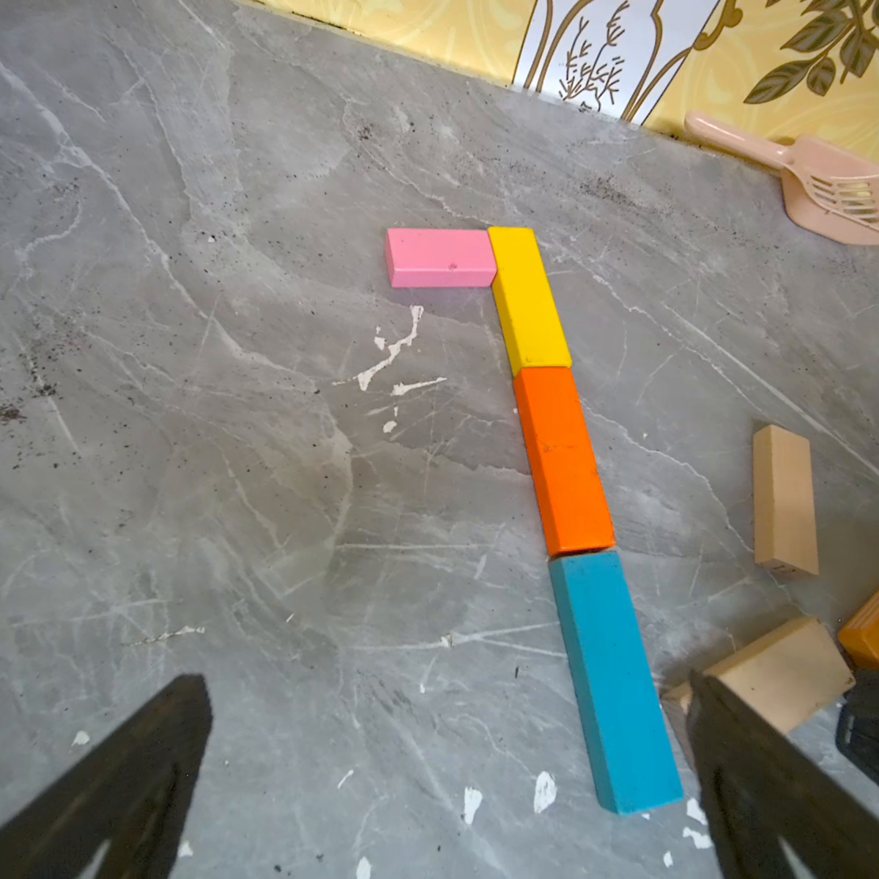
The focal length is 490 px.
| fingertip distance (the tan block near (783,492)) | 24.8 centimetres |
| TCP lateral offset to the orange block near (578,529) | 6.5 centimetres right |
| the pink bar near (431,258) lateral position vs fingertips | 0.3 centimetres left |
| jaw alignment to the yellow wooden bar near (534,337) | 5.2 centimetres right / 0.8 centimetres up |
| up-down alignment to the pink bar near (431,258), tool frame | 4.3 centimetres up |
| end effector approach distance the yellow wooden bar near (534,337) | 19.6 centimetres |
